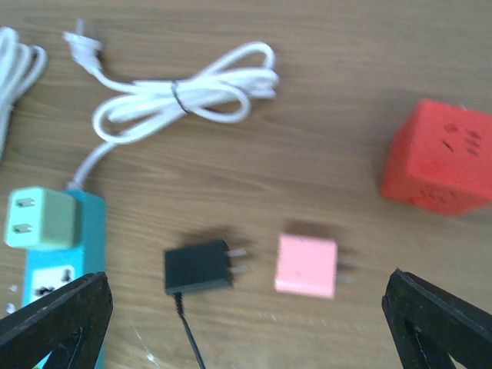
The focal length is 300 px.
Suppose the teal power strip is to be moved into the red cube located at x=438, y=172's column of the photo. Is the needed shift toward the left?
no
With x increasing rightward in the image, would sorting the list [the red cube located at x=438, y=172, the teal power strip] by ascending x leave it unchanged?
no
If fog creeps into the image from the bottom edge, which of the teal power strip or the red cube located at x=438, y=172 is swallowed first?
the teal power strip
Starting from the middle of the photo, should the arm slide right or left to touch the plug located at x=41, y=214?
left
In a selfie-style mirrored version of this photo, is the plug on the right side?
yes
